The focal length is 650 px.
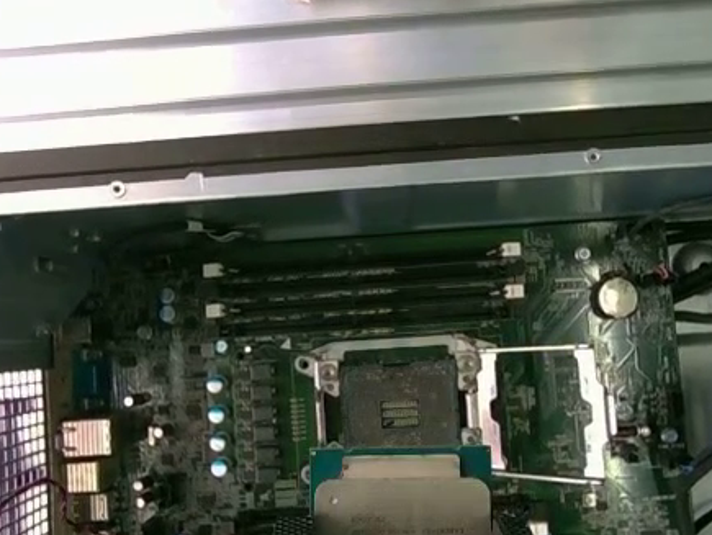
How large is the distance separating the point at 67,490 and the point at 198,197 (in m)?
0.191

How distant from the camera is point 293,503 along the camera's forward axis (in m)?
0.321

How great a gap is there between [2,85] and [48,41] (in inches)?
1.39

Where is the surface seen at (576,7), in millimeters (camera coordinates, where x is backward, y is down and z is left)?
(-358, -143, -122)

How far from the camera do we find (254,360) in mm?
330

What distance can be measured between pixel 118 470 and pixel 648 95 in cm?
33.8

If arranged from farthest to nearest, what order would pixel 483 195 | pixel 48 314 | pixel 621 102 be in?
pixel 621 102 → pixel 48 314 → pixel 483 195

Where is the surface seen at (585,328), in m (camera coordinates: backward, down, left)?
(-0.327, 0.031, -0.116)

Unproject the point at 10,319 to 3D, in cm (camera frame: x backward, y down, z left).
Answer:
(-24.5, 2.0, 13.0)

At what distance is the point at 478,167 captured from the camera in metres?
0.186

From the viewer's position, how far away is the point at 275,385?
328 millimetres

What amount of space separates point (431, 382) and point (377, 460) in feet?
0.506

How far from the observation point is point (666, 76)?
34.9cm

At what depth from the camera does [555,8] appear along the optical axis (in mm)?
359

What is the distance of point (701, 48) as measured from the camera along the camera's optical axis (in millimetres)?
350

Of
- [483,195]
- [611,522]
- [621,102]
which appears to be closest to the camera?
[483,195]

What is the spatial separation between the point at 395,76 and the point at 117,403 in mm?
227

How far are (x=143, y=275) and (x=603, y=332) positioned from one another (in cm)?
23.7

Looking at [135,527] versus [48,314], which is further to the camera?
[135,527]

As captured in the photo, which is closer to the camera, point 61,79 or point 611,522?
point 611,522

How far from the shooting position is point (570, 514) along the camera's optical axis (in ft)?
1.043

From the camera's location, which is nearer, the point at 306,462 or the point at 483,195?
the point at 483,195

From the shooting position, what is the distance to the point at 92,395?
1.065 ft
